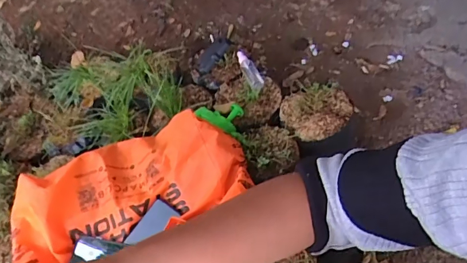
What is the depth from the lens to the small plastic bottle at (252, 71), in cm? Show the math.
Opposite edges: (237, 51), (261, 89)
Actual span across the line of sight ~ 10.2 cm
Span in the image = sqrt((261 - 237)**2 + (89 - 51)**2) = 45 px
Focal length ~ 420 px
Depth = focal length * actual span / span in the image = 420 * 10.2 / 45 = 95.2 cm
